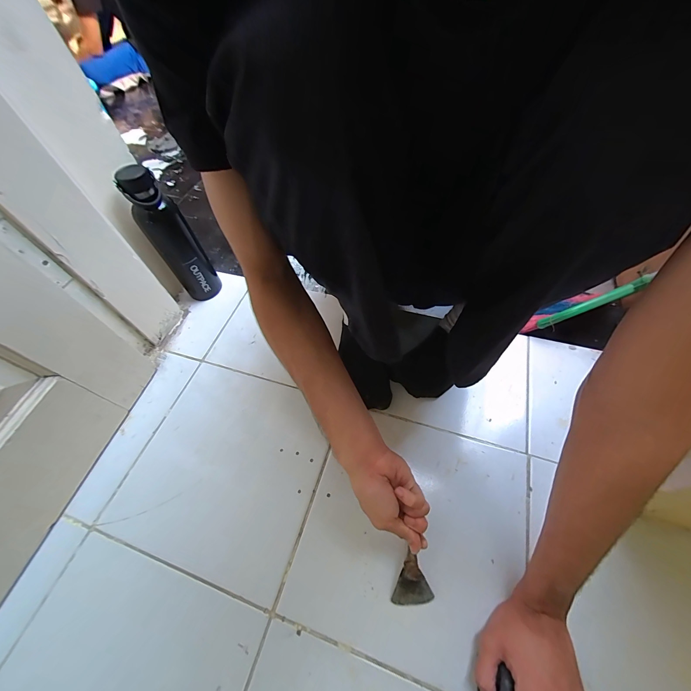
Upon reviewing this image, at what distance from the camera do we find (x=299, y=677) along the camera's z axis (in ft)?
1.135

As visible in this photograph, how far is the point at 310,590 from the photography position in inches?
15.42

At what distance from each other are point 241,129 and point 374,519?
0.383 metres

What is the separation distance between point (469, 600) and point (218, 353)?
557 millimetres

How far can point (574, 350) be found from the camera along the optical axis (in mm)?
558

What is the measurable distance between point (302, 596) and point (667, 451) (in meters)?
0.417

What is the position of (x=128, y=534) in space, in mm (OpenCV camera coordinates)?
(-317, 276, 437)

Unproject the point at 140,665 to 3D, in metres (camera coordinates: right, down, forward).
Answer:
(-0.249, 0.388, 0.364)

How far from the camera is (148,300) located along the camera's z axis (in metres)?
0.574

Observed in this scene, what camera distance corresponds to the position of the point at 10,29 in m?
0.355

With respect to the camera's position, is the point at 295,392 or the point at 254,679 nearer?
the point at 254,679

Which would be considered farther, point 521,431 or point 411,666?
point 521,431

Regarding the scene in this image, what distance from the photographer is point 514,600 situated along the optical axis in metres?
0.347

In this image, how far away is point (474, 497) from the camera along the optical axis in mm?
441

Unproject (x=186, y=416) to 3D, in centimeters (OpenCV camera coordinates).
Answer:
(-28.2, 12.6, 53.2)

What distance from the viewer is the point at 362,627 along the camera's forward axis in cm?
36.8

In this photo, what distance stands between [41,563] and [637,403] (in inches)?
28.38

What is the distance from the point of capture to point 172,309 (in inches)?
24.79

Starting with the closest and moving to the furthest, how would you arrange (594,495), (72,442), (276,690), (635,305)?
1. (635,305)
2. (594,495)
3. (276,690)
4. (72,442)

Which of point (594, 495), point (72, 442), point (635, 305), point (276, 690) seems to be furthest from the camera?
point (72, 442)

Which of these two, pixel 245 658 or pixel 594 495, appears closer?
pixel 594 495

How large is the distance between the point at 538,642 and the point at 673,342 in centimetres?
33.9

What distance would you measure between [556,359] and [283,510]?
0.537 meters
